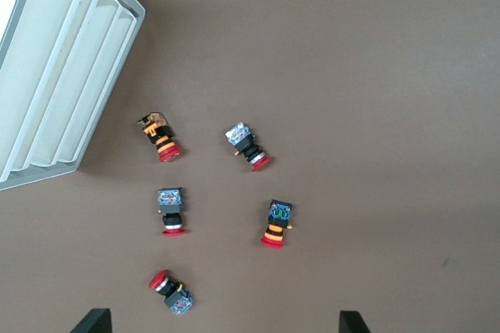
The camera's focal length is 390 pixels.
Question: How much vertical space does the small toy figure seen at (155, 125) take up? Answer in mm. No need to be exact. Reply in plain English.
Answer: It's 31 mm tall.

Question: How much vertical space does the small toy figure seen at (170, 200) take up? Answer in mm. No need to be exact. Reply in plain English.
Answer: It's 24 mm tall.

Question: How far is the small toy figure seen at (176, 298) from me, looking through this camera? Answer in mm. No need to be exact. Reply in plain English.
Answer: 666 mm.

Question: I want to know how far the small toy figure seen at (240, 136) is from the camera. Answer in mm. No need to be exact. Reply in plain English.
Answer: 610 mm from the camera.

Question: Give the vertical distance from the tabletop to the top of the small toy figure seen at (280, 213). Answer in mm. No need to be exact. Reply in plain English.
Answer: It reaches 31 mm.

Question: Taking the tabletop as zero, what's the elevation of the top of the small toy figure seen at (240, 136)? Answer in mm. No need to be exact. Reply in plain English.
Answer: It reaches 29 mm.

